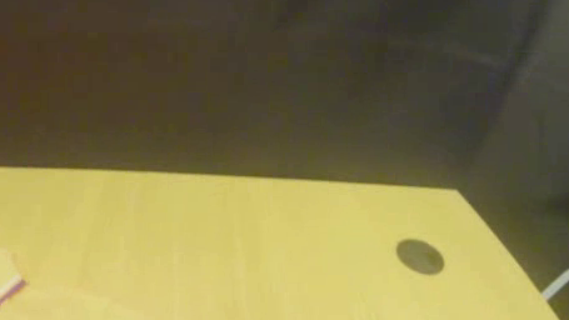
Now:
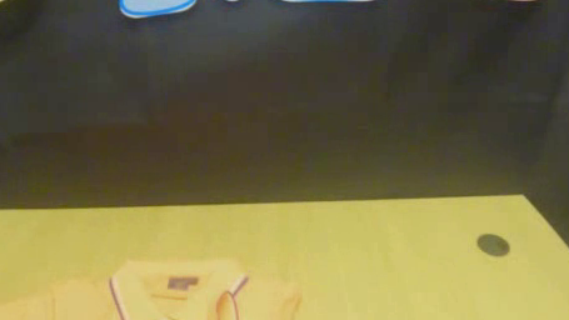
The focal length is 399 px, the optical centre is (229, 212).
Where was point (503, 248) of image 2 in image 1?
[429, 258]
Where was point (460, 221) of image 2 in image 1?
[370, 217]
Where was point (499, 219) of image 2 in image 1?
[423, 219]
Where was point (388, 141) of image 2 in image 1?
[268, 90]
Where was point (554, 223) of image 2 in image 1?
[495, 226]
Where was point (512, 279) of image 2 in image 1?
[442, 312]
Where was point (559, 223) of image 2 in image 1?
[500, 229]
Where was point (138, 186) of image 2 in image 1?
out of view
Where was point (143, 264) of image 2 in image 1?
out of view
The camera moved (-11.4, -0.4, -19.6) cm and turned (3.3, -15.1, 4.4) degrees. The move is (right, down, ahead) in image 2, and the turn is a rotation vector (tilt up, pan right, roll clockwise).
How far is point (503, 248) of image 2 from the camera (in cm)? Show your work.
In image 1: (429, 258)
Lens distortion: too large to triangulate
Depth ≈ 49.4 cm
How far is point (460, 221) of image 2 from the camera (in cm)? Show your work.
In image 1: (370, 217)
Lens distortion: too large to triangulate
Depth ≈ 56.6 cm
